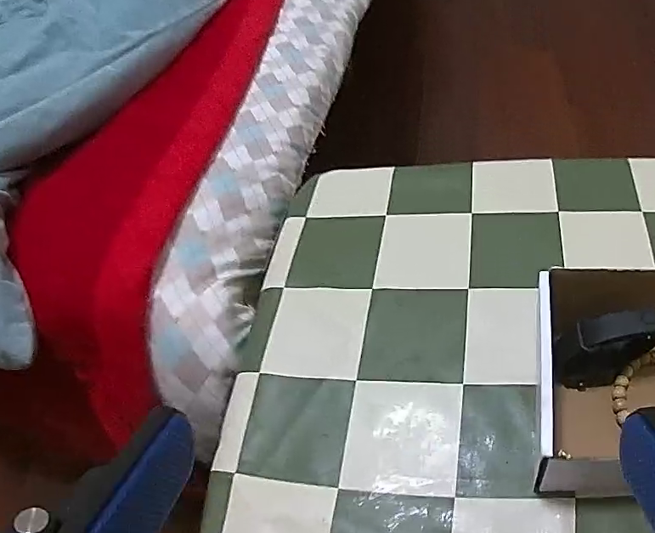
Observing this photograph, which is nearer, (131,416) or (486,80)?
(131,416)

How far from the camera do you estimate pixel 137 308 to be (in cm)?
42.2

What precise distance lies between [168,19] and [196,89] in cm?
16.1

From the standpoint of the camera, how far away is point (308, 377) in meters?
0.38

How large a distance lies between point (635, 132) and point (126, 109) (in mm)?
1096

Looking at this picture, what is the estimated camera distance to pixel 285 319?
417 mm

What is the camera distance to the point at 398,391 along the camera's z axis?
0.35 m

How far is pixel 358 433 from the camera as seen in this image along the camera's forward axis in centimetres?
34.0

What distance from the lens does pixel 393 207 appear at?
0.46 m

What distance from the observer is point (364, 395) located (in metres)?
0.36

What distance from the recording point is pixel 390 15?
5.602ft

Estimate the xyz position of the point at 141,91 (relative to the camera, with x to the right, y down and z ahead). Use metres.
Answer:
(-0.258, -0.232, 0.647)

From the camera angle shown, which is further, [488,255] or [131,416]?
[131,416]

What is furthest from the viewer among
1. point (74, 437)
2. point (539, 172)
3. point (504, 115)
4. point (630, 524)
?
point (504, 115)

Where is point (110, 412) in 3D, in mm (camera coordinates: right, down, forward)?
(-223, 146, 482)

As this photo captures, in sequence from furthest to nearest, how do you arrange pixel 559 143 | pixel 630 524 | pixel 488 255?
1. pixel 559 143
2. pixel 488 255
3. pixel 630 524

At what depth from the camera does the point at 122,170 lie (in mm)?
530

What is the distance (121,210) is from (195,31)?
1.238 ft

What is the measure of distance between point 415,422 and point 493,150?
0.94m

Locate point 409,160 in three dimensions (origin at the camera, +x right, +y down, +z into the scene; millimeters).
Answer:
(188, -248, 1188)

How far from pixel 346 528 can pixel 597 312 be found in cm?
21.7

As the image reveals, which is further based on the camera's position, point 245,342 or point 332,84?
point 332,84

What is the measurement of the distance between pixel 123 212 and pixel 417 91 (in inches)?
42.09
